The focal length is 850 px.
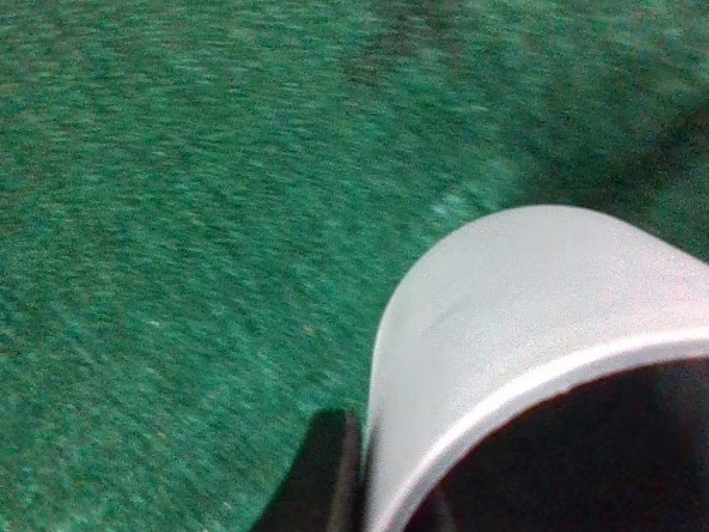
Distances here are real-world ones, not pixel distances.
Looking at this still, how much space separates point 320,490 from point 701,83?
192 mm

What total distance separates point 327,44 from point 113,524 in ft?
0.555

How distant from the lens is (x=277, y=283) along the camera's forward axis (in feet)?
0.848

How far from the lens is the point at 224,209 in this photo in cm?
25.3

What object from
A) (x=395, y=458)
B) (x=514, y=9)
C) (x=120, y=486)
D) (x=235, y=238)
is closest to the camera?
(x=395, y=458)

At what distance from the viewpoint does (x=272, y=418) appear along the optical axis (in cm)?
27.0

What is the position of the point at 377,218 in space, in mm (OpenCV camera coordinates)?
(7, -14, 252)

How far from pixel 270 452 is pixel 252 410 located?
0.051 ft

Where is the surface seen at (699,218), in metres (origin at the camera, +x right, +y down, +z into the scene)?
(0.099, -0.013, 0.246)

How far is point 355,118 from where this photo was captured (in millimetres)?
245

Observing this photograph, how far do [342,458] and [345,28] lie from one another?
165mm

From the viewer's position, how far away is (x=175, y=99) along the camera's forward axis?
246 mm

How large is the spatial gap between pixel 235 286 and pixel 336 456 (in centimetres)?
16.5

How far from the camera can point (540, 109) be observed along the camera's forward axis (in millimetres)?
241

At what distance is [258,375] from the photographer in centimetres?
26.6

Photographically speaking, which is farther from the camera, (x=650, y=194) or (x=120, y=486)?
(x=120, y=486)

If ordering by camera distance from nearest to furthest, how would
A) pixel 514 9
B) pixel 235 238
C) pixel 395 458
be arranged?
pixel 395 458 < pixel 514 9 < pixel 235 238

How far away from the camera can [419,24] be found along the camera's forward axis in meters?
0.237

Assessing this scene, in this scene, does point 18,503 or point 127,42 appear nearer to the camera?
point 127,42

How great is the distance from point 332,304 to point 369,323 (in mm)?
12

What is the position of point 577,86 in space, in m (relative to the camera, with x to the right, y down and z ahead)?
(0.062, -0.050, 0.239)

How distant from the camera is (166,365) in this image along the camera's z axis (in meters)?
0.267

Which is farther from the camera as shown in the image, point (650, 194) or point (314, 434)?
point (650, 194)
